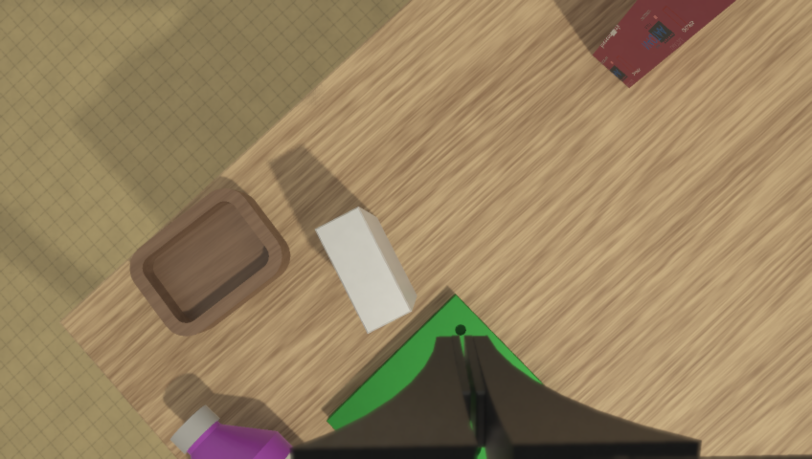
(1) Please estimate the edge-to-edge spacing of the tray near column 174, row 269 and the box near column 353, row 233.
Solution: roughly 4.1 centimeters
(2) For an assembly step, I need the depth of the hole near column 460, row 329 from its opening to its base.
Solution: roughly 1.0 centimeters
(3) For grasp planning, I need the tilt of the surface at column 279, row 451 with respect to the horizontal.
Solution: roughly 73 degrees
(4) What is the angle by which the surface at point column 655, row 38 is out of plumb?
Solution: roughly 0 degrees
